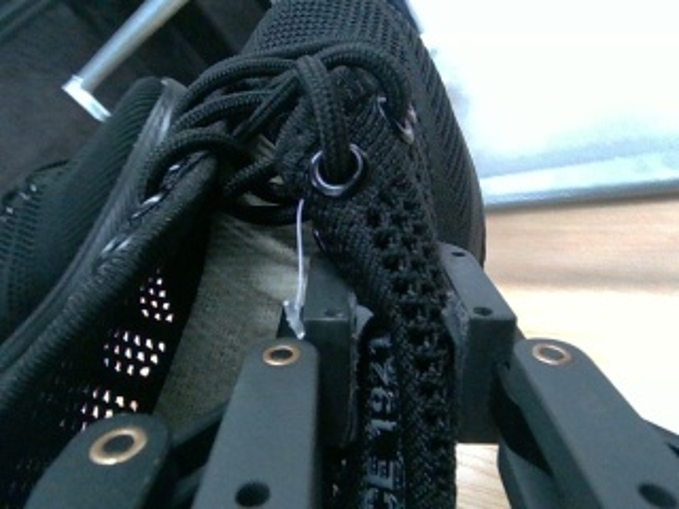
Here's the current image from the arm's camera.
depth of the surface at column 627, row 136
A) 24.7 centimeters
B) 12.6 centimeters
-> A) 24.7 centimeters
Does the surface at column 155, row 297 lie beyond 6.8 centimeters of the camera?
A) No
B) Yes
-> B) Yes
Say how far the surface at column 480, row 484 is from the surface at column 627, row 136.
A) 9.1 centimeters
B) 19.7 centimeters
-> B) 19.7 centimeters
